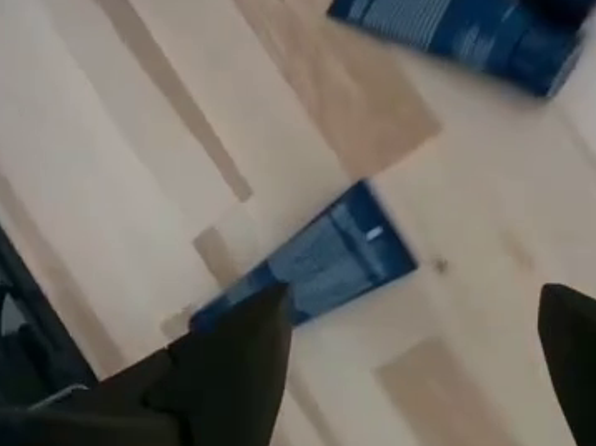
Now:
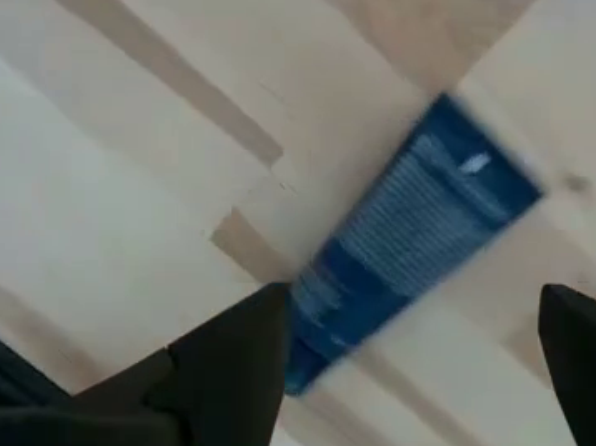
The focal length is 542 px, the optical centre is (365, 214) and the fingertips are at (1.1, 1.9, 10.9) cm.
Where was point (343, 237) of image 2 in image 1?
[273, 261]
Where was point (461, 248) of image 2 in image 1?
[350, 289]
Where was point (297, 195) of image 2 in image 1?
[254, 226]
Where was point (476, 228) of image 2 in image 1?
[365, 279]
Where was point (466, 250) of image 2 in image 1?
[354, 292]
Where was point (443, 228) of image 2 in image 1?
[341, 273]
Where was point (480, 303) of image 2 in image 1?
[362, 336]
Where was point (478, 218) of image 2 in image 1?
[367, 272]
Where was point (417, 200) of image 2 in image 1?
[326, 248]
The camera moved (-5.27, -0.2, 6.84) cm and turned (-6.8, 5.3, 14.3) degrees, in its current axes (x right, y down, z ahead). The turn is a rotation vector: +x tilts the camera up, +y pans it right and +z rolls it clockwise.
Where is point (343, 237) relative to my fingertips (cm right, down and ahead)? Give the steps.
In image 1: (273, 261)
Lens distortion: small
Without the rotation = (273, 261) rotated by (6.8, -5.3, -14.3) degrees = (228, 225)
Parallax in x = 228 - 343 = -115 px
Pixels from centre = 228 - 365 = -137 px
Depth = (focal length · move right - pixels from centre · move ahead) / parallax = (542 · (-5.27) - (-137) · 6.84) / (-115) = (-2856.34 - (-937.08)) / (-115) = -1919.26 / (-115) = 16.7 cm
Right of the camera = (x - centre x) · depth / focal length = (343 - 365) · 16.7 / 542 = -0.7 cm
Down from the camera = (y - centre y) · depth / focal length = (237 - 214) · 16.7 / 542 = 0.7 cm
Offset = (right, down, depth) - fingertips = (-0.7, 0.7, 16.7) - (1.1, 1.9, 10.9) = (-1.8, -1.2, 5.8) cm
Between the fingers? no
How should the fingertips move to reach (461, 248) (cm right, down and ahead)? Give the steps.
In image 1: (350, 289)
Lens distortion: small
Without the rotation = (350, 289) rotated by (6.8, -5.3, -14.3) degrees = (311, 233)
Parallax in x = 311 - 461 = -150 px
Pixels from centre = 311 - 365 = -54 px
Depth = (focal length · move right - pixels from centre · move ahead) / parallax = (542 · (-5.27) - (-54) · 6.84) / (-150) = (-2856.34 - (-369.36)) / (-150) = -2486.98 / (-150) = 16.6 cm
Right of the camera = (x - centre x) · depth / focal length = (461 - 365) · 16.6 / 542 = 2.9 cm
Down from the camera = (y - centre y) · depth / focal length = (248 - 214) · 16.6 / 542 = 1.0 cm
Offset = (right, down, depth) - fingertips = (2.9, 1.0, 16.6) - (1.1, 1.9, 10.9) = (1.8, -0.9, 5.7) cm
Between the fingers? no
